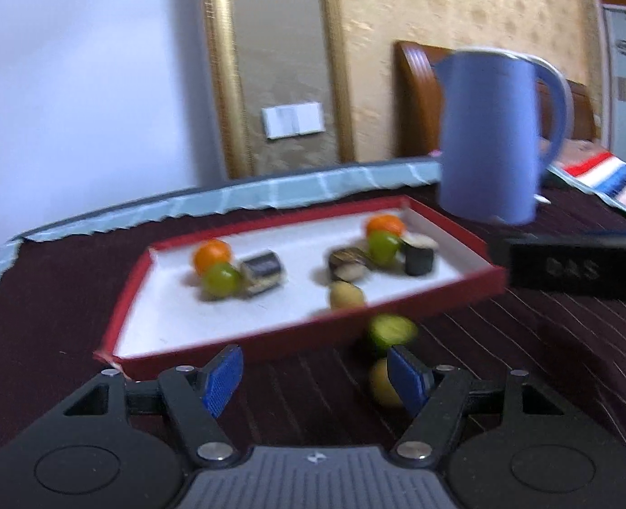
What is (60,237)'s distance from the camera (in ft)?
1.870

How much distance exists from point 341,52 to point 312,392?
0.996 meters

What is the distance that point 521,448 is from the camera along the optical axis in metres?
0.051

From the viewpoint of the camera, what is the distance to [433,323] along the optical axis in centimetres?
24.9

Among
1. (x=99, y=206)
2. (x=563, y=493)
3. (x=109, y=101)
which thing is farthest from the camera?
(x=99, y=206)

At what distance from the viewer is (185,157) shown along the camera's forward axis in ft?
3.084

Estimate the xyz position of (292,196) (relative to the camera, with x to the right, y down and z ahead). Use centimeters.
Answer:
(-3.5, -9.8, 57.2)

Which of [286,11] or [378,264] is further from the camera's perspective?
[286,11]

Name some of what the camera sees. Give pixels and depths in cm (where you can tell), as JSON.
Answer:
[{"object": "yellow fruit", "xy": [380, 387]}, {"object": "cloth", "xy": [301, 403], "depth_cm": 19.7}, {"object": "green fruit", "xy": [392, 333], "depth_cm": 21.1}, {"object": "tray", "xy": [138, 294], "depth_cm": 28.7}]

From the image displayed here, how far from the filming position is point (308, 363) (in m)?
0.227

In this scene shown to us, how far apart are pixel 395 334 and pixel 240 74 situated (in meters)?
0.865

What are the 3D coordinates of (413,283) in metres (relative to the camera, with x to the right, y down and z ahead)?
(0.090, 0.026, 0.296)

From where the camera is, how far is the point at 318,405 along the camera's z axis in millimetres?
195

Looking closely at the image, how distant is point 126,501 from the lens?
0.129ft

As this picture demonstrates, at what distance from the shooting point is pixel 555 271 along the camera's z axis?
131mm

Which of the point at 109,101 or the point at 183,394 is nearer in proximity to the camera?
the point at 183,394

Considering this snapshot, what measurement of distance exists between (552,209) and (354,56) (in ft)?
2.749

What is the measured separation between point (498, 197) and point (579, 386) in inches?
11.17
